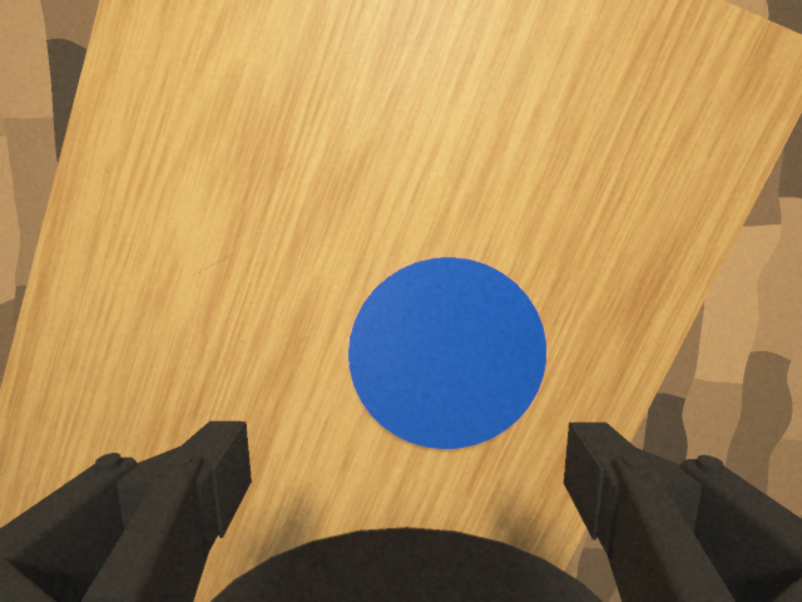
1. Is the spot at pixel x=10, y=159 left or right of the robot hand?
Left!
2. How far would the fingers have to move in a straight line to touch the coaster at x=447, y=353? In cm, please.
The gap is 11.8 centimetres.
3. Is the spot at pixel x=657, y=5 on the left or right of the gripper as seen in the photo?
Right for the spot at pixel x=657, y=5.
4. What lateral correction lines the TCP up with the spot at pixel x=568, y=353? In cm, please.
My estimate is 8.2 centimetres right.
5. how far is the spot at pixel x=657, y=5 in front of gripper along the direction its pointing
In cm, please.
Around 13.1 centimetres forward.
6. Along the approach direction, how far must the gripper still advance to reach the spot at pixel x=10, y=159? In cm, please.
Roughly 12.9 centimetres.
